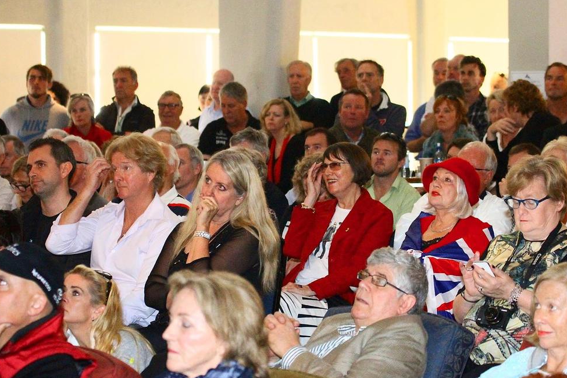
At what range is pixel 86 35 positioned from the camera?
18.2 metres

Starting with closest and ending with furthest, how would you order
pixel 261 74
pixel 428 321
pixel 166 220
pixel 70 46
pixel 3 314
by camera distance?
1. pixel 3 314
2. pixel 428 321
3. pixel 166 220
4. pixel 261 74
5. pixel 70 46

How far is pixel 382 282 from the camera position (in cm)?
506

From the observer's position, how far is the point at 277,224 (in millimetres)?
6581

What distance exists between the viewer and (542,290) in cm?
412

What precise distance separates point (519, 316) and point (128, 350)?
56.1 inches

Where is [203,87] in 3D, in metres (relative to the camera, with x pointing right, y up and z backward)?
(-0.96, 1.23, -17.36)

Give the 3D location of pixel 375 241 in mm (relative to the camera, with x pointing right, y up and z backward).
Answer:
(463, -264, -7230)

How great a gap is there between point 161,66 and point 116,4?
101 cm

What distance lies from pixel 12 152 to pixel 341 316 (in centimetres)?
625

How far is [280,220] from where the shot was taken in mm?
8604

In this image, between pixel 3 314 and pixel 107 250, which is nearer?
pixel 3 314

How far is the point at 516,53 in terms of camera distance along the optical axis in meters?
12.5

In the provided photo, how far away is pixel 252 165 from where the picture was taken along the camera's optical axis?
618 cm

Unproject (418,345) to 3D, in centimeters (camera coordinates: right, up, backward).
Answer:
(43, -50, -459)

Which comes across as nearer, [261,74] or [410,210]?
[410,210]

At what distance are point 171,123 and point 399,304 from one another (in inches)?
327

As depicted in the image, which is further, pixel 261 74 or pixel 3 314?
pixel 261 74

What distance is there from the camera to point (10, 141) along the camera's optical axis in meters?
11.2

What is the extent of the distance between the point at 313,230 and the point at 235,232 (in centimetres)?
182

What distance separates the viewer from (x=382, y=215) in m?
7.38

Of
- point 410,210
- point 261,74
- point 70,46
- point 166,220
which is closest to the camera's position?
point 166,220

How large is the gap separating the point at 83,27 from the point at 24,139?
4.52m
